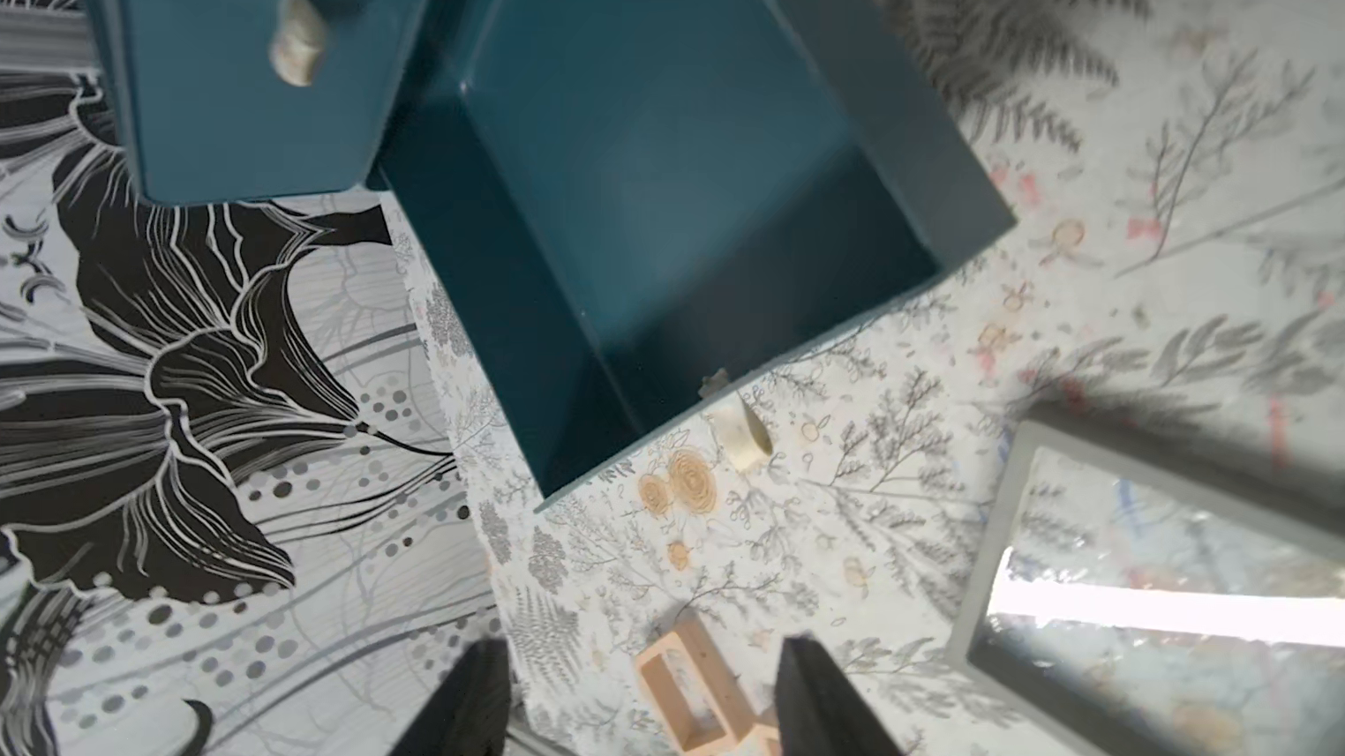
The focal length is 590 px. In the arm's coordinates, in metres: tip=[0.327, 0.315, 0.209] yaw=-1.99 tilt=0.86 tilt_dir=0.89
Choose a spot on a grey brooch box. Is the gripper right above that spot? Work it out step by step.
Grey brooch box: at (1215, 630)
Where the gripper would land: (1036, 384)
Gap right in the image: about 0.061 m
Gap up in the image: about -0.065 m
Image right, in the arm's axes = (cos(yaw), sin(yaw)) = (cos(-1.99), sin(-1.99)) = (-0.407, -0.913)
Image up, in the arm's axes = (-sin(yaw), cos(yaw)) = (0.913, -0.407)
Move = gap right * image right + gap up * image up = 0.061 * (-0.407, -0.913) + (-0.065) * (0.913, -0.407) = (-0.084, -0.029) m
New position = tip + move = (0.327, 0.315) + (-0.084, -0.029) = (0.243, 0.286) m
Distance to move = sqrt((-0.084)^2 + (-0.029)^2) = 0.089 m
Lined up (within 0.02 m)? 0.089 >= 0.02, so no
